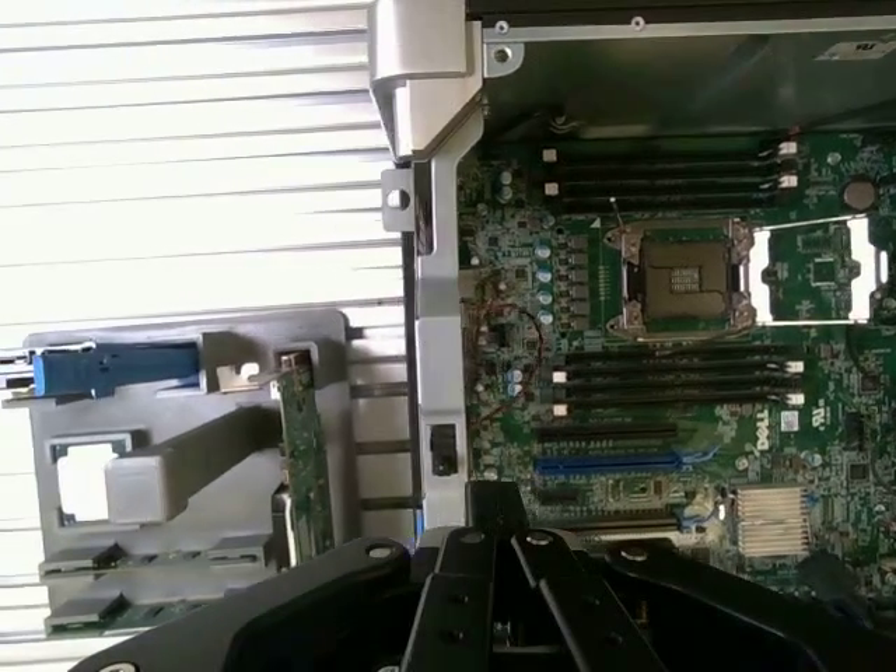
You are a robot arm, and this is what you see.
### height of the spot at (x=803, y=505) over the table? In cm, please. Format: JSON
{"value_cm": 1.6}

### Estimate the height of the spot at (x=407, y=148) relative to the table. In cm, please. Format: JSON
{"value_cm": 15.9}

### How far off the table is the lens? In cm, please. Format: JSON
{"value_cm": 37.1}

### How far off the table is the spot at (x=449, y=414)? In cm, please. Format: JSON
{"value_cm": 16.6}

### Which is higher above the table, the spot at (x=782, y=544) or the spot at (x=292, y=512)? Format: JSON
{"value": "spot at (x=292, y=512)"}

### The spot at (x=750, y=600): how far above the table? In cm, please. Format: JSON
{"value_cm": 28.4}

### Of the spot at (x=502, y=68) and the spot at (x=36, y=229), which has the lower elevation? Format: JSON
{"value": "spot at (x=36, y=229)"}

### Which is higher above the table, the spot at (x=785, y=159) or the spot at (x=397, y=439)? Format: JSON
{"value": "spot at (x=785, y=159)"}

